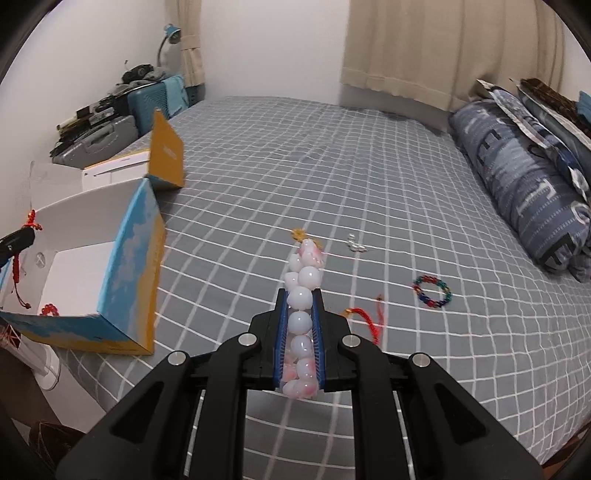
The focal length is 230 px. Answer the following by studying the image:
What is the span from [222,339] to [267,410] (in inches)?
3.94

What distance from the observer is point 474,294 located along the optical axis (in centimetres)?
29.8

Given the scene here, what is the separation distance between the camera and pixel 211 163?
0.60m

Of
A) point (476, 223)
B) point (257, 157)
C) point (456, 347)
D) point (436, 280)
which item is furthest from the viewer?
point (257, 157)

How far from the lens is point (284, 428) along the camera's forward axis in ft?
0.56

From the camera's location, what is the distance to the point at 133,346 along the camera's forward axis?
0.618 ft

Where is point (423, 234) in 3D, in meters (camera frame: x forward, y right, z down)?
(0.414, 0.247, -0.011)

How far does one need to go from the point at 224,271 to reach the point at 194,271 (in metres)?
0.05

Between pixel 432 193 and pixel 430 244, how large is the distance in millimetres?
251

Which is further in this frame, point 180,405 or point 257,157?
point 257,157

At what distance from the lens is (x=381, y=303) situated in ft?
0.96

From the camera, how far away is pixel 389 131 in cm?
84.4

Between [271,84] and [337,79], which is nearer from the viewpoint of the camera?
[337,79]

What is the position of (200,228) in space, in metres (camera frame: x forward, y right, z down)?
(0.380, -0.182, -0.022)

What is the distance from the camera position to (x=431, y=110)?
0.88 metres

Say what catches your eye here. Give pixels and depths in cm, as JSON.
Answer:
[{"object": "checked bed", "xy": [332, 166], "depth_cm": 61.5}]

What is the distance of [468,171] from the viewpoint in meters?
0.71

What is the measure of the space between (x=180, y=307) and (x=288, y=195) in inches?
12.47
